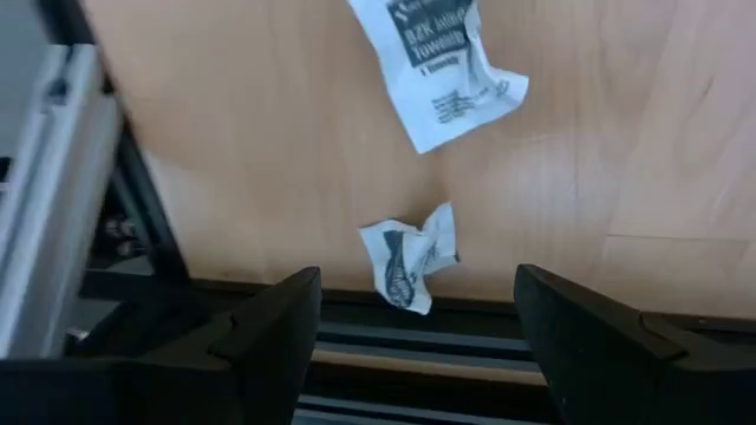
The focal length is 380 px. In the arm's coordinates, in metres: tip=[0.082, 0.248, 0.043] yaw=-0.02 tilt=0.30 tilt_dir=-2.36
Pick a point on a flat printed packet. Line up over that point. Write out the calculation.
Flat printed packet: at (440, 71)
Spot straight below the gripper: (432, 201)
Offset right in the image ~ -0.001 m
Offset up in the image ~ 0.048 m
Image right, in the arm's axes = (cos(yaw), sin(yaw)) = (cos(-0.02), sin(-0.02)) = (1.000, -0.020)
Image up, in the arm's axes = (-sin(yaw), cos(yaw)) = (0.020, 1.000)
Move = offset right * image right + offset up * image up = -0.001 * (1.000, -0.020) + 0.048 * (0.020, 1.000) = (0.000, 0.048) m
New position = tip + move = (0.082, 0.248) + (0.000, 0.048) = (0.082, 0.296) m
Distance to move = sqrt(0.000**2 + 0.048**2) = 0.048 m
Lined up before moving (within 0.02 m)? 0.048 >= 0.02, so no
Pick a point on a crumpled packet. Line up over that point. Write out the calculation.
Crumpled packet: at (409, 262)
Spot straight below the gripper: (432, 201)
Offset right in the image ~ -0.007 m
Offset up in the image ~ -0.027 m
Image right, in the arm's axes = (cos(yaw), sin(yaw)) = (cos(-0.02), sin(-0.02)) = (1.000, -0.020)
Image up, in the arm's axes = (-sin(yaw), cos(yaw)) = (0.020, 1.000)
Move = offset right * image right + offset up * image up = -0.007 * (1.000, -0.020) + (-0.027) * (0.020, 1.000) = (-0.008, -0.027) m
New position = tip + move = (0.082, 0.248) + (-0.008, -0.027) = (0.074, 0.221) m
Distance to move = sqrt((-0.008)**2 + (-0.027)**2) = 0.028 m
Lined up before moving (within 0.02 m)? 0.028 >= 0.02, so no
